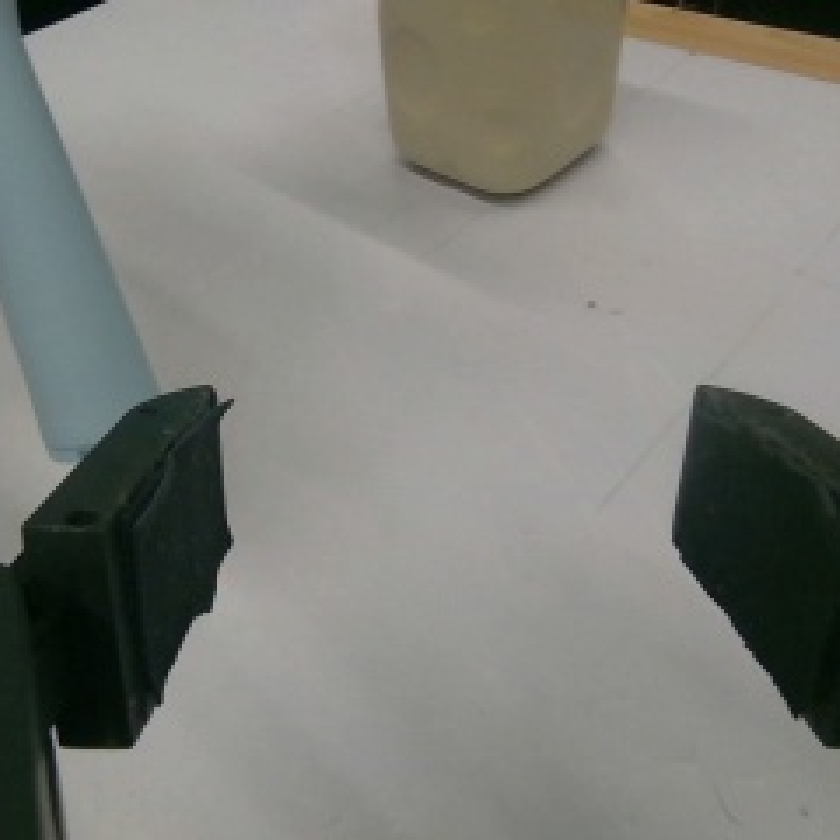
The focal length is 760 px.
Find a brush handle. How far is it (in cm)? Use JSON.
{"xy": [47, 264], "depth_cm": 16.3}
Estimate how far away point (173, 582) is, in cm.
8.3
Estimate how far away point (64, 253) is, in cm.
16.5
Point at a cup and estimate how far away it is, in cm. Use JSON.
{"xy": [498, 85], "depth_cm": 28.2}
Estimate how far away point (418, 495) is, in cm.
22.5
